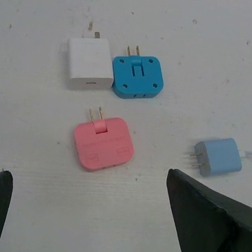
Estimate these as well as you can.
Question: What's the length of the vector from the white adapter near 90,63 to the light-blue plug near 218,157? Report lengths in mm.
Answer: 190 mm

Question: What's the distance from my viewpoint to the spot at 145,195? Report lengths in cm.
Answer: 32.1 cm

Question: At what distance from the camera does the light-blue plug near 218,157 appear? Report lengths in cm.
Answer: 33.0 cm

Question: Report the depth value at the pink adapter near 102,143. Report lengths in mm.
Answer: 311 mm

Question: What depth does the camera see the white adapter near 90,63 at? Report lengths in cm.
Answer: 32.3 cm

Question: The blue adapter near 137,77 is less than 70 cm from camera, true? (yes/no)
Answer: Yes

